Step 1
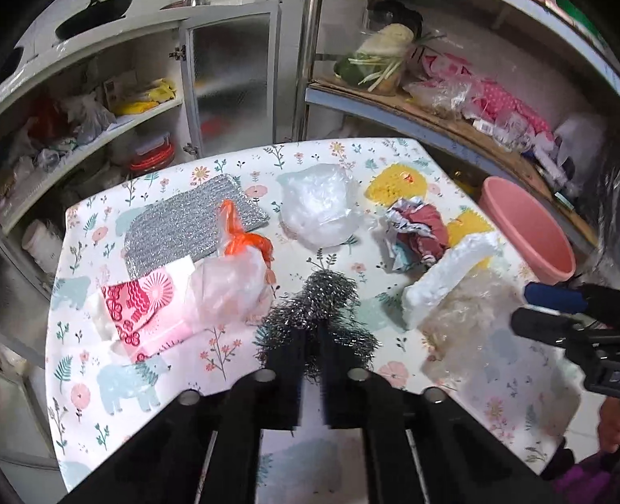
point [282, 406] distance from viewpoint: 0.066 m
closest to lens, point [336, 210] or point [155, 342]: Point [155, 342]
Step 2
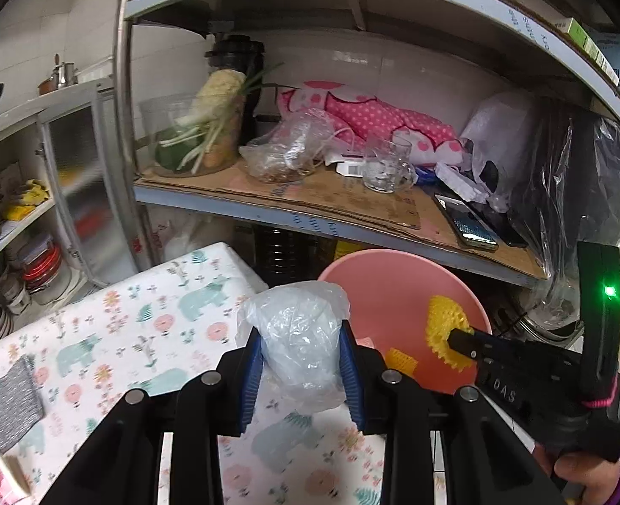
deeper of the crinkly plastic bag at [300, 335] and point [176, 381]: Point [176, 381]
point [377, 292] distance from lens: 0.367 m
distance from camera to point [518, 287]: 0.441 m
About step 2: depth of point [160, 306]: 0.245 m
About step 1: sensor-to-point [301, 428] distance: 0.114 m
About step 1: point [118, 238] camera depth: 0.188 m
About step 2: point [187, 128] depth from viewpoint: 0.386 m
